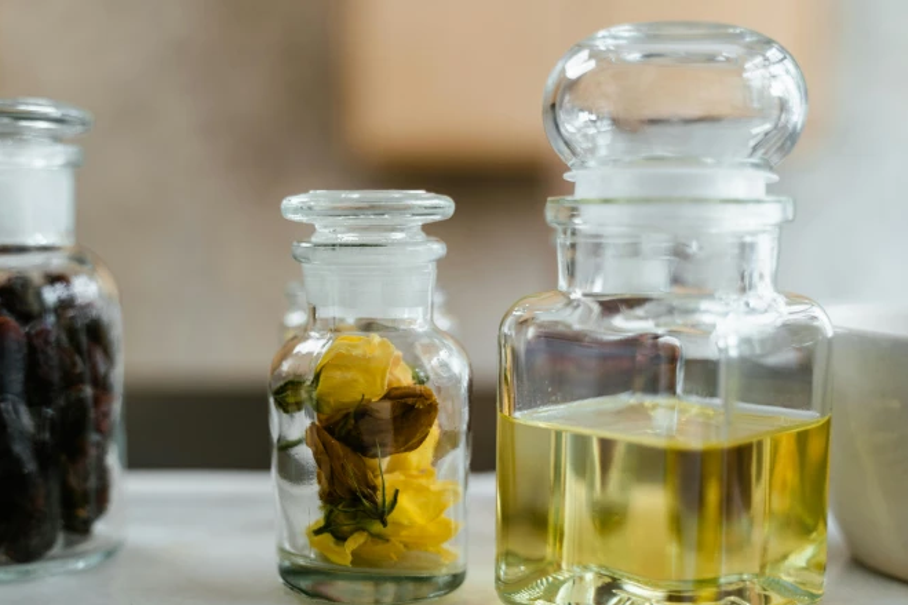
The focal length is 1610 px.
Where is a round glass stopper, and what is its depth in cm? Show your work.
Pixel: (675, 97)
Edge pixels: (546, 99), (805, 97)
Size in the image = √((805 - 546)² + (99 - 97)²) = 259 px
Actual size ≈ 6.1 cm
Depth = focal length × actual size / size in the image = 1610 × 6.1 / 259 = 37.9 cm
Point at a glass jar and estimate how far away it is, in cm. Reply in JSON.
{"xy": [667, 354], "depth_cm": 35.4}
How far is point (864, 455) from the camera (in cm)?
40.4
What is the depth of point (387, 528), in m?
0.384
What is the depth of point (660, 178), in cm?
36.5
